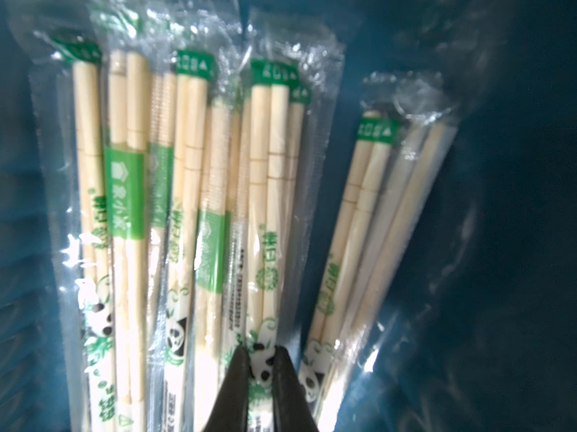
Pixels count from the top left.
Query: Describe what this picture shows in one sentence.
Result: Several pairs of wooden chopsticks in clear plastic wrappers with green and black printing lie on a dark blue surface, with the dark tips of a gripper at the bottom edge.
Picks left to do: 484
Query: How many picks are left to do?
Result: 484 picks
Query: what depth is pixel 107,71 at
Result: Around 0.064 metres.
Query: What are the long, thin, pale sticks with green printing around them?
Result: Wrapped disposable chopsticks
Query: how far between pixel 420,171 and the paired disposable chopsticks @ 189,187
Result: I'd say 0.068 metres.
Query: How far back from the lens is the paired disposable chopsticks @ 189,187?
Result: Roughly 0.071 metres.
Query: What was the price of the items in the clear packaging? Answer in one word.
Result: Unknown
